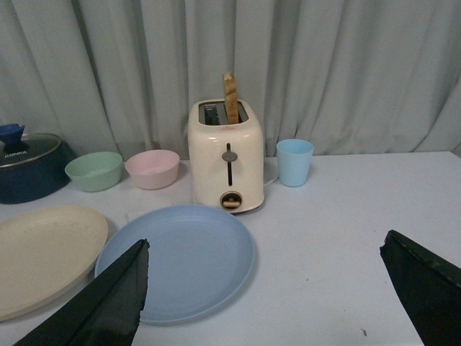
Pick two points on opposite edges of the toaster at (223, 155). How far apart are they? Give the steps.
Actual span ≈ 12.6 cm
Edge pixels: (189, 156), (263, 155)
Span in pixels = sqrt((263 - 189)^2 + (156 - 155)^2) = 74 px
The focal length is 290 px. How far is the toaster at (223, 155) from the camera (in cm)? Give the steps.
Distance = focal length * actual span / span in pixels = 290 * 12.6 / 74 = 49.4 cm
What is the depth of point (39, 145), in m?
0.62
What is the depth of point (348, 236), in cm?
48.2
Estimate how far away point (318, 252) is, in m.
0.45
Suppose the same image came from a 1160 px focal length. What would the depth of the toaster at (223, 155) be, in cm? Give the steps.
Distance = focal length * actual span / span in pixels = 1160 * 12.6 / 74 = 197.5 cm
